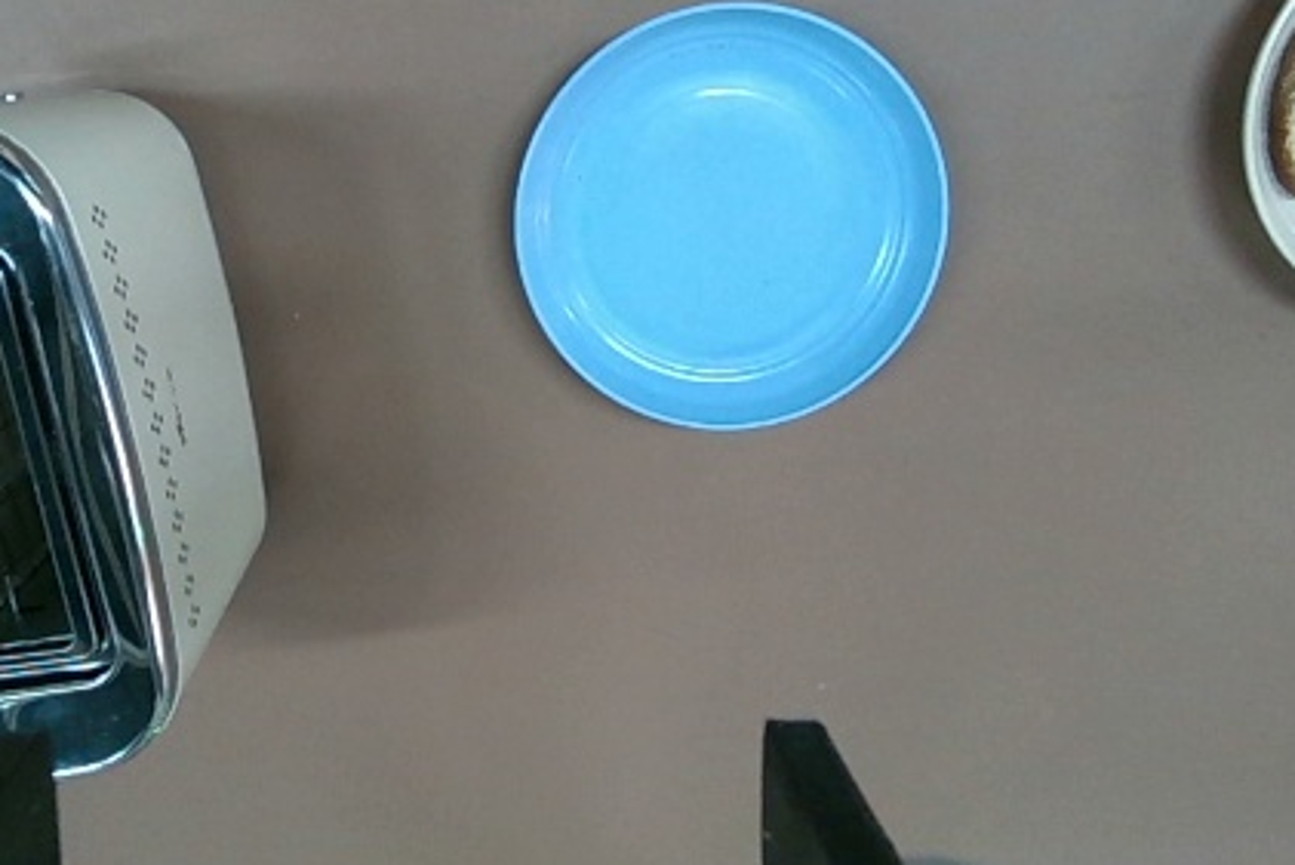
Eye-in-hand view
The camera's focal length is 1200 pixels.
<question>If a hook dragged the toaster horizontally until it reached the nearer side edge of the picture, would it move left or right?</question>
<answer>left</answer>
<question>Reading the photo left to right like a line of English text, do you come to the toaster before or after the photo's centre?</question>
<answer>before</answer>
